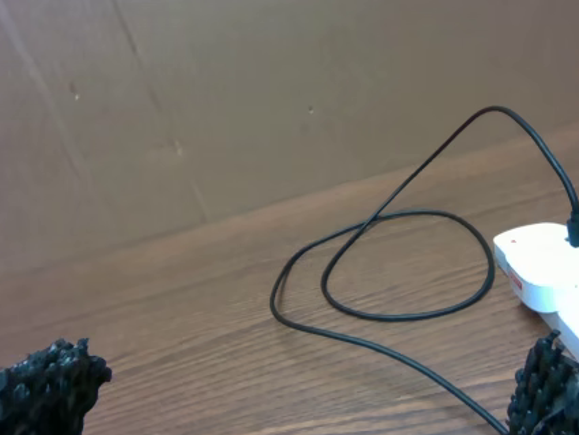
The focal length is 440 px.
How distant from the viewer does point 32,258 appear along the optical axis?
2.273 ft

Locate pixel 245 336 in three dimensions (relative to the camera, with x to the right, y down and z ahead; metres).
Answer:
(-0.039, 0.108, 0.410)

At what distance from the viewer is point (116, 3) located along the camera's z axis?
53.6cm

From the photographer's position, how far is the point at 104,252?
67.9 cm

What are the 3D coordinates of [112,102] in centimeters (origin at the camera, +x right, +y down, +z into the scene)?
(-23.3, -15.1, 58.8)

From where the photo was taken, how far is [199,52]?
0.56 meters

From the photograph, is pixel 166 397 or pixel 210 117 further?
pixel 210 117

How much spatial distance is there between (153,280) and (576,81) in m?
0.61

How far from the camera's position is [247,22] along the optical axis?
1.783 ft

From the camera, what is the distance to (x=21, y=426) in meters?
0.07

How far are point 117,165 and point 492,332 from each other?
519mm

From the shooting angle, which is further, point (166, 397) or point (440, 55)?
point (440, 55)

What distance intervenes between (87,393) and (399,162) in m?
0.57

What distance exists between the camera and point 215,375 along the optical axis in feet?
1.24

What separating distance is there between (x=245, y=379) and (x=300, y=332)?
0.204 feet

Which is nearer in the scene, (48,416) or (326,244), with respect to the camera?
(48,416)

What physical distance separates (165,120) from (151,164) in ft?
0.22

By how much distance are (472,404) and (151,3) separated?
21.20 inches

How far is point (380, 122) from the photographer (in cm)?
59.6

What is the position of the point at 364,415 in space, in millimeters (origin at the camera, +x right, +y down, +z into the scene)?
(51, 133, 298)

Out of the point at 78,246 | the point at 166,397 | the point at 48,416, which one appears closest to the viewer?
the point at 48,416

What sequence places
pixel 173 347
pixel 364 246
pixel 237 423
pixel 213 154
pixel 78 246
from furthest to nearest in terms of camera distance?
pixel 78 246 → pixel 213 154 → pixel 364 246 → pixel 173 347 → pixel 237 423

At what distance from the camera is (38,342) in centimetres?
51.2
